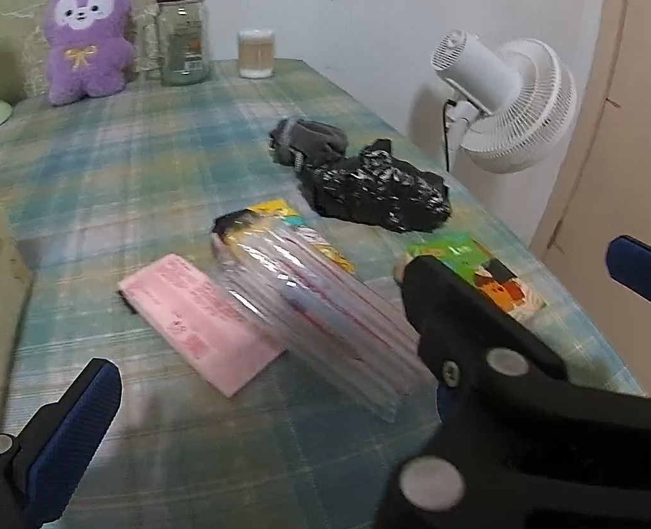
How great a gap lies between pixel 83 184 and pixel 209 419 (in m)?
0.242

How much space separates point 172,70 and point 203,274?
41.1 centimetres

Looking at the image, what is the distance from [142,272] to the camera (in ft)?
0.665

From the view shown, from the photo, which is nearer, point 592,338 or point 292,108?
point 592,338

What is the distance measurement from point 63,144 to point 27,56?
31.1 cm

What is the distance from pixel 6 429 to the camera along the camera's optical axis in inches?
4.93

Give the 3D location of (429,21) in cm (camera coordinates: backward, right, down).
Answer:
(-67.2, 22.9, -49.0)

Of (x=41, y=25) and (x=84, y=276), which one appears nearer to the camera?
(x=84, y=276)

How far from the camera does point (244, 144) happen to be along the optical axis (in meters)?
0.346

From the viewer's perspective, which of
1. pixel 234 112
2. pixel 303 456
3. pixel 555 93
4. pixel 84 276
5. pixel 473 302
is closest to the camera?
pixel 473 302

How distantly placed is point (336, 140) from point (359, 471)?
0.785ft

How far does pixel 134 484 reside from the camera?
0.125m

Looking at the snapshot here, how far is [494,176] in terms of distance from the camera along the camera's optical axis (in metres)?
1.052

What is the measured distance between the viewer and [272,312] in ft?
0.540

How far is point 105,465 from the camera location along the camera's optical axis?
12.8cm

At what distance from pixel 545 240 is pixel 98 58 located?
134.3 centimetres

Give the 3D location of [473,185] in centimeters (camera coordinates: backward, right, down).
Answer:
(-104.1, 42.2, -21.8)

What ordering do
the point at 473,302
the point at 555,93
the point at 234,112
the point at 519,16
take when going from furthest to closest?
the point at 519,16 > the point at 555,93 > the point at 234,112 > the point at 473,302

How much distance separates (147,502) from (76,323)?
0.108 m

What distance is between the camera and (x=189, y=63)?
1.549 feet

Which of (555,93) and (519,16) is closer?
(555,93)

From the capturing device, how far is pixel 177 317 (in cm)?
17.9

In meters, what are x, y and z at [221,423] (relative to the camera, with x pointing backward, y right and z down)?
(-0.153, -0.042, 0.068)
